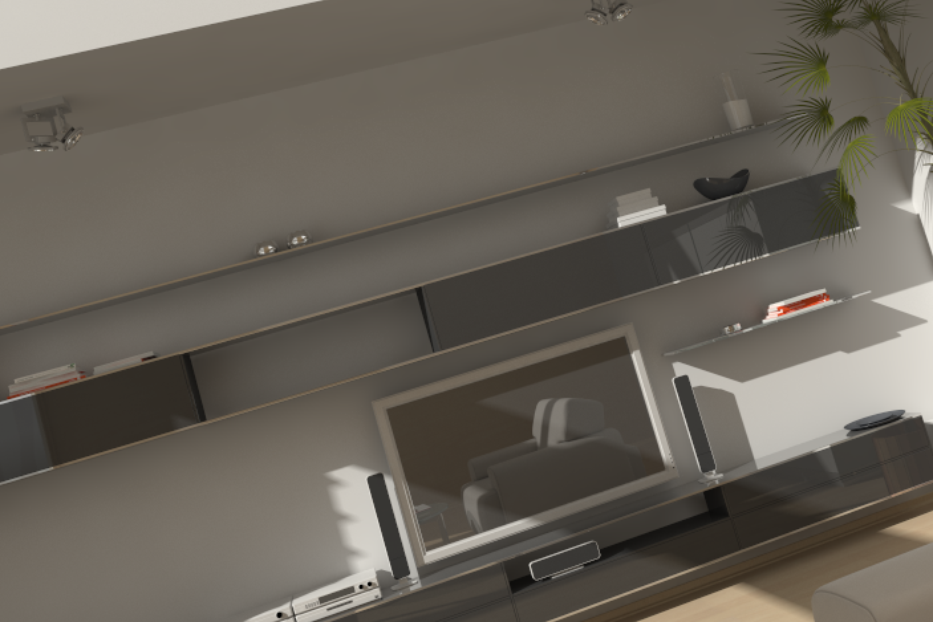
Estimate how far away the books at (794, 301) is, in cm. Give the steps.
Edge pixels: (766, 313), (828, 294)
Real size ≈ 30.4 cm
Apparent size = √((828 − 766)² + (313 − 294)²) = 65 px
Focal length ≈ 1180 px
Depth = focal length × real size ÷ apparent size = 1180 × 30.4 ÷ 65 = 551.9 cm
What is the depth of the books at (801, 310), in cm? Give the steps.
Edge pixels: (764, 318), (832, 300)
Real size ≈ 33.1 cm
Apparent size = √((832 − 764)² + (318 − 300)²) = 70 px
Depth = focal length × real size ÷ apparent size = 1180 × 33.1 ÷ 70 = 558.0 cm
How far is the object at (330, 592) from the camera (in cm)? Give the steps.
Edge pixels: (291, 607), (376, 578)
Real size ≈ 36.9 cm
Apparent size = √((376 − 291)² + (607 − 578)²) = 90 px
Depth = focal length × real size ÷ apparent size = 1180 × 36.9 ÷ 90 = 483.8 cm
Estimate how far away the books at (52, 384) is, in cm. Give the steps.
Edge pixels: (9, 392), (87, 376)
Real size ≈ 32.3 cm
Apparent size = √((87 − 9)² + (392 − 376)²) = 80 px
Depth = focal length × real size ÷ apparent size = 1180 × 32.3 ÷ 80 = 476.4 cm
